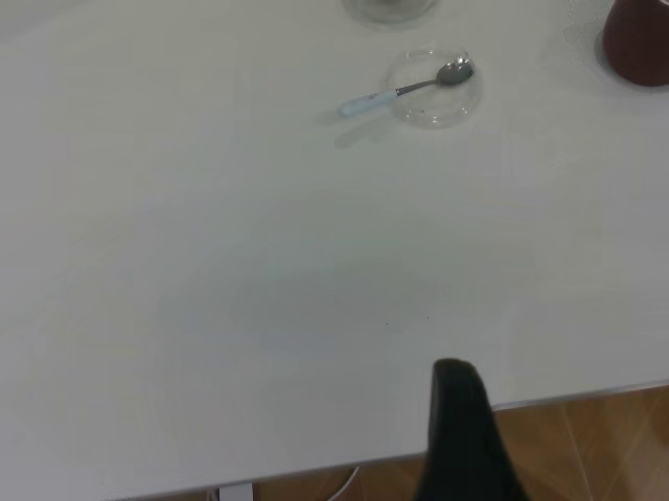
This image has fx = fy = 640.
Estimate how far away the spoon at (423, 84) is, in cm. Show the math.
Physical size ~ 12.8 cm
Endpoints: (344, 116), (472, 65)
Apparent size = sqrt((472 - 344)**2 + (116 - 65)**2) = 138 px
Distance = focal length * physical size / apparent size = 640 * 12.8 / 138 = 59.4 cm
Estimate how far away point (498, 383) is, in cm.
45.9
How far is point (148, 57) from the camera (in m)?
0.61
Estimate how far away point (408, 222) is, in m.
0.52
